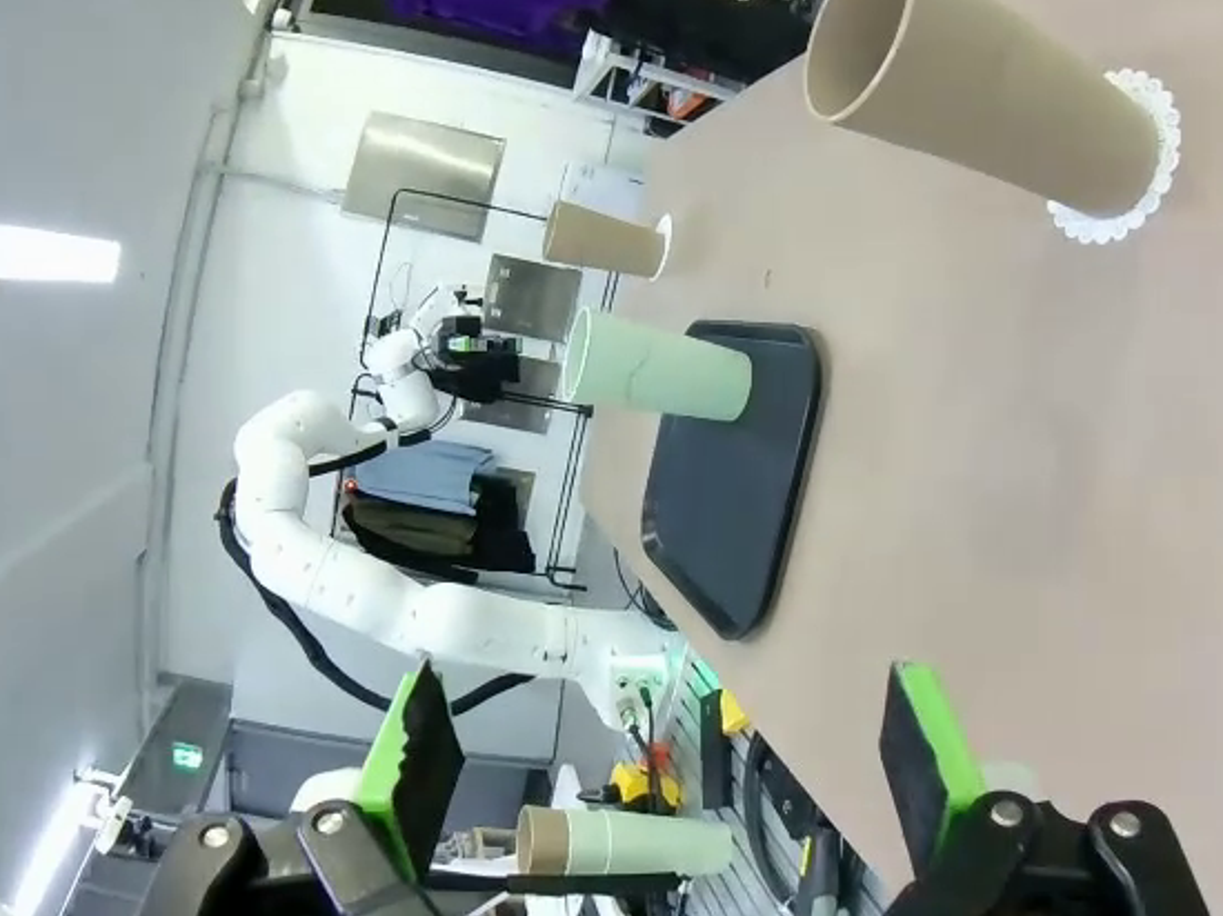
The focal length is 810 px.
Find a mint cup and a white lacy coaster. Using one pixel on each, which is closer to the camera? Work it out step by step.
Mint cup: pixel (625, 363), depth ≈ 67.1 cm
White lacy coaster: pixel (1088, 230), depth ≈ 35.6 cm
Comparison: 35.6 < 67.1
Closer: white lacy coaster
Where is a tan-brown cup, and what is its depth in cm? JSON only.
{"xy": [921, 63], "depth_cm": 26.0}
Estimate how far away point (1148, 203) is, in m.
0.315
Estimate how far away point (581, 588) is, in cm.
456.0
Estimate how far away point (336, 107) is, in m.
3.972
